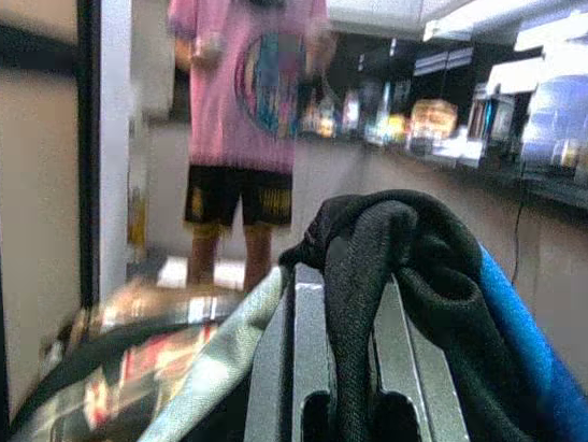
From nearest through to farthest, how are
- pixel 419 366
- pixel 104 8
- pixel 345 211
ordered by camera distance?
pixel 419 366, pixel 345 211, pixel 104 8

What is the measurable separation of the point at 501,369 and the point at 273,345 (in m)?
0.045

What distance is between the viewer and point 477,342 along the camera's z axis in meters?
0.085

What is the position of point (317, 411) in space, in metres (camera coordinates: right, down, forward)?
(0.004, 0.030, 0.069)

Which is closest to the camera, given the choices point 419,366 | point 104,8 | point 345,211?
point 419,366

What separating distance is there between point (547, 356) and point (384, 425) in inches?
1.68

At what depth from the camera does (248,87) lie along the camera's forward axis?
50.26 inches

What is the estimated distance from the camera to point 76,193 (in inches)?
40.43

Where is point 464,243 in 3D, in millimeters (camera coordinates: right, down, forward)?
(37, 5, 95)

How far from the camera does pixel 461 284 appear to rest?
92 millimetres

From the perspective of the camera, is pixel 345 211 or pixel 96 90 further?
pixel 96 90

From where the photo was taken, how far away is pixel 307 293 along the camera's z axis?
0.090 meters

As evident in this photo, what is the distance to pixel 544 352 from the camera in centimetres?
9.0

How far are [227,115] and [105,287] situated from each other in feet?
1.954

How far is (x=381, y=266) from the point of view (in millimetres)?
88

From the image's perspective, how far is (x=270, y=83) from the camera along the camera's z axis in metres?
1.291

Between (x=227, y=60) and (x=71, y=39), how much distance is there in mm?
444

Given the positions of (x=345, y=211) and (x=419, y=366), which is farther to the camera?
(x=345, y=211)

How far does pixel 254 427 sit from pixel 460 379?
1.63 inches

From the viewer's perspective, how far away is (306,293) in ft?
0.295

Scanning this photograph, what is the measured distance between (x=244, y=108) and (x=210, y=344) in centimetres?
125.1

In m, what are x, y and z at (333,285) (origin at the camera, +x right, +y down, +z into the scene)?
(0.008, 0.013, 0.088)

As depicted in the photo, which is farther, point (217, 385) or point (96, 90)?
point (96, 90)
